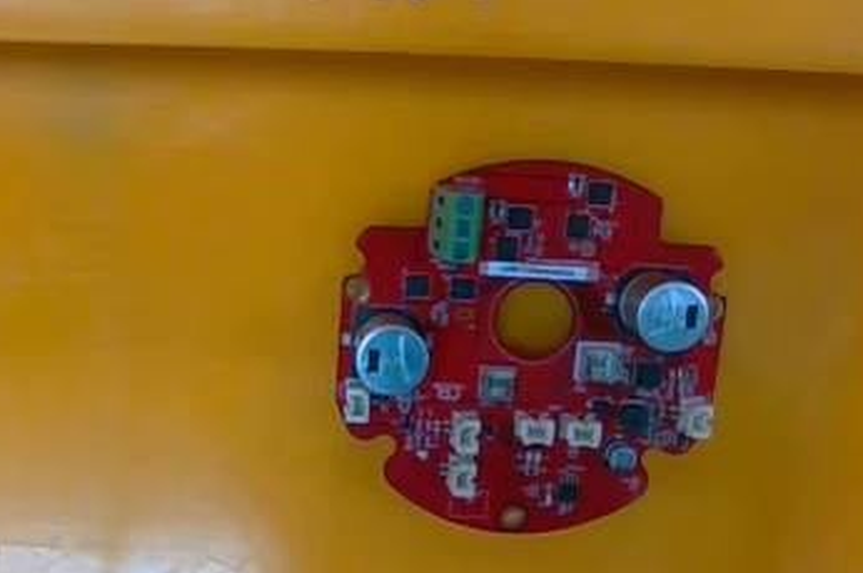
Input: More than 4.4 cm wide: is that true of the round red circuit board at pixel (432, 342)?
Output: Yes
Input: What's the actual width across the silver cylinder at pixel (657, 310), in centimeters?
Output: Approximately 1.9 cm
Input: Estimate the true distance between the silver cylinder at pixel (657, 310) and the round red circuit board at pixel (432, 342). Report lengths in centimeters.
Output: Approximately 5.1 cm
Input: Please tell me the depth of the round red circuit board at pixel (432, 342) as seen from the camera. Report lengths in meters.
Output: Approximately 0.229 m
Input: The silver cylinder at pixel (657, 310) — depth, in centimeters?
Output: Approximately 21.5 cm
